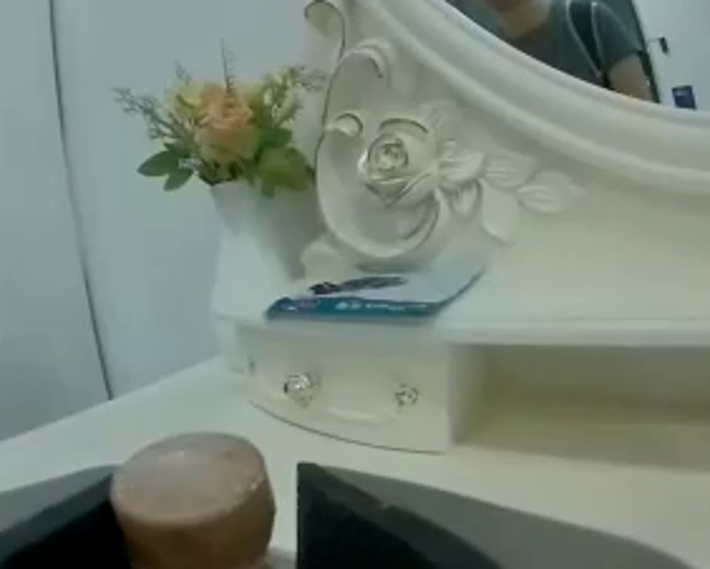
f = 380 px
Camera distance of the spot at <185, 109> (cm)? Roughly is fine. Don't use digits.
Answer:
Thirty-one centimetres.
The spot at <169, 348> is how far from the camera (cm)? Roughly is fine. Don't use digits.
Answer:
Sixty-two centimetres.
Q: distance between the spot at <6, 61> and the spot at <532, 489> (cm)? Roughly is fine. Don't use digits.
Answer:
One hundred fifteen centimetres.
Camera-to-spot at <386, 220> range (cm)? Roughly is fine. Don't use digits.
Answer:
Thirty-three centimetres.
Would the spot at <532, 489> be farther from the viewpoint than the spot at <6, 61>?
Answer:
Nope.
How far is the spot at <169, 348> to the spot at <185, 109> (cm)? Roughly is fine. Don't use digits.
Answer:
Forty-six centimetres.
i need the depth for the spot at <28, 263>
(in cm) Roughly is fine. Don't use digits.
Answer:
Sixty-four centimetres.
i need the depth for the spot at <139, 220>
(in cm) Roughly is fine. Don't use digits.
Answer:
Fifty-nine centimetres.
